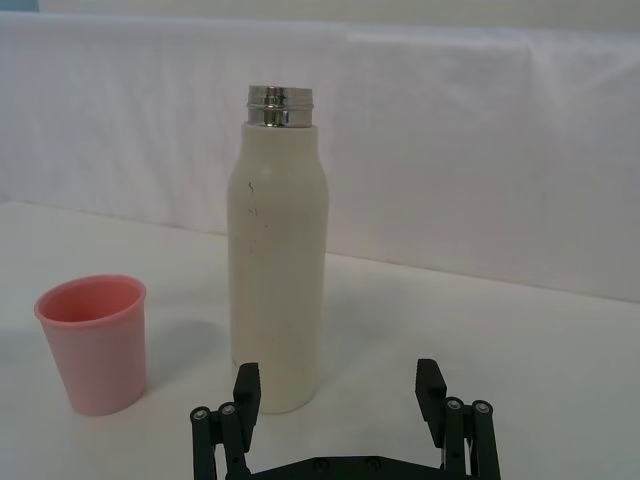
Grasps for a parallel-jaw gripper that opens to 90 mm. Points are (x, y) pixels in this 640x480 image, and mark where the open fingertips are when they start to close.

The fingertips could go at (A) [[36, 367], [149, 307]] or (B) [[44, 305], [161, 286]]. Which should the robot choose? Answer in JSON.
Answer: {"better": "A", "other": "misses"}

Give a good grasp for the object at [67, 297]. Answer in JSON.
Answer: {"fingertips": [[24, 351], [164, 316]]}

